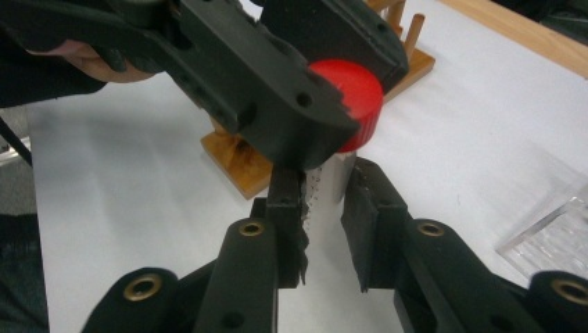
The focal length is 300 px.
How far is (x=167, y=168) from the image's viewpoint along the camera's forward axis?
255 millimetres

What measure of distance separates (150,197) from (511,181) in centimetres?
28.7

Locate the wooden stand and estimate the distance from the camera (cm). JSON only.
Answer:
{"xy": [243, 163], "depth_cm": 23.7}

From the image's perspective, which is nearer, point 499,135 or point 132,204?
point 132,204

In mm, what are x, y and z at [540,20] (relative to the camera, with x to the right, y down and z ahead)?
(1113, -659, 1353)

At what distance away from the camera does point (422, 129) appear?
273 mm

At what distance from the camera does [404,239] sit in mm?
73

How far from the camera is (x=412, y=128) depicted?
27.4 centimetres

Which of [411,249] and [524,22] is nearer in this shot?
[411,249]

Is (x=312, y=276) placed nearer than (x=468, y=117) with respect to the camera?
Yes

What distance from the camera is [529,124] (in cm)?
27.3

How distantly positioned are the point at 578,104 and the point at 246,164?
0.317 meters

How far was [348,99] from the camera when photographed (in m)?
0.065

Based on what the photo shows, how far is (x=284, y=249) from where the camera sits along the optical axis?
78 millimetres

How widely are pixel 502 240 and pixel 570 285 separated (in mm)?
184

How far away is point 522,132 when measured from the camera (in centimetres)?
26.8

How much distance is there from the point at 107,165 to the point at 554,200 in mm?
360

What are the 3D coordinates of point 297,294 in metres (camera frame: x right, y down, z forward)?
(0.003, 0.083, 0.194)
